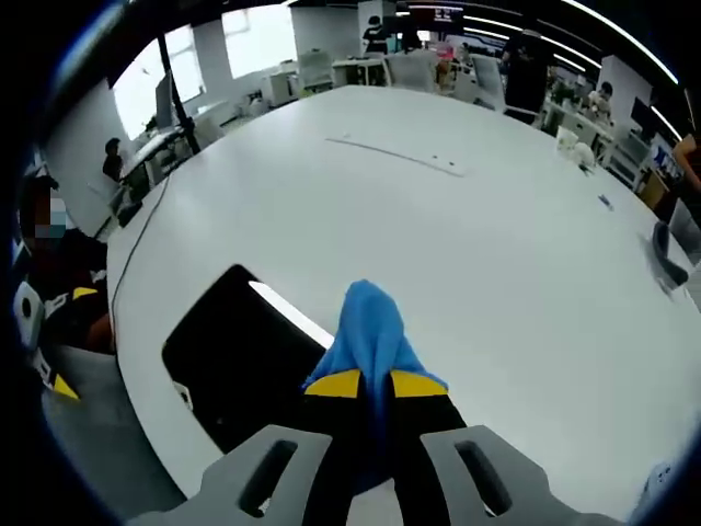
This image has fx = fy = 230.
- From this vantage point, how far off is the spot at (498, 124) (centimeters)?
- 51.6 cm
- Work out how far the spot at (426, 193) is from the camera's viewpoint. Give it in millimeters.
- 301 mm
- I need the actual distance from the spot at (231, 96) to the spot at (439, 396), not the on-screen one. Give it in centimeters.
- 521.5 cm
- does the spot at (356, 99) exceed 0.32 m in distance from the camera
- Yep
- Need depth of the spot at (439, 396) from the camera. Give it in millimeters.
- 82 mm
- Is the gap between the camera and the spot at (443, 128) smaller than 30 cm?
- Nope
